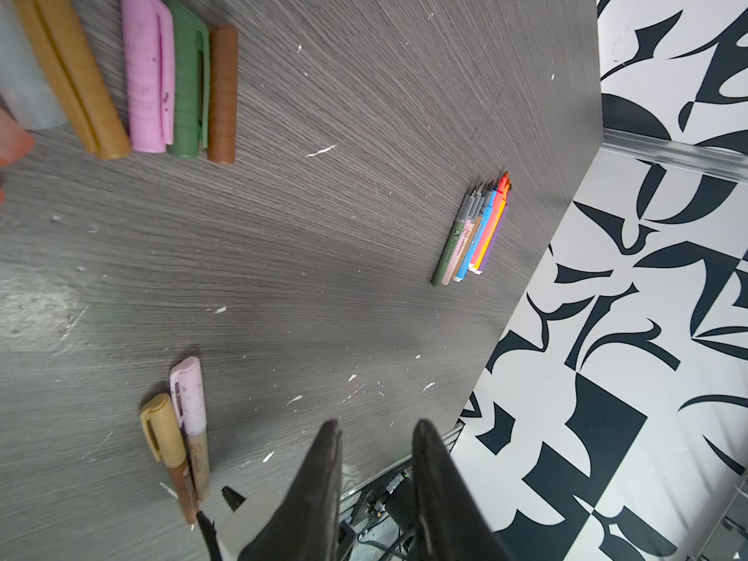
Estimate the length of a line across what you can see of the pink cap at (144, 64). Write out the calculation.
Actual size ≈ 1.9 cm
Opposite edges: (125, 66), (174, 63)
Apparent size = √((174 - 125)² + (66 - 63)²) = 49 px
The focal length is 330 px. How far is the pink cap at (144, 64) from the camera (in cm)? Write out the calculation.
Depth = focal length × actual size / apparent size = 330 × 1.9 / 49 = 12.8 cm
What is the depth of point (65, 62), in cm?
11.7
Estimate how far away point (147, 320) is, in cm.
18.4
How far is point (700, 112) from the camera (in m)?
0.566
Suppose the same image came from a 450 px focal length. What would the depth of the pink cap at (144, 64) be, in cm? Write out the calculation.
Depth = focal length × actual size / apparent size = 450 × 1.9 / 49 = 17.4 cm
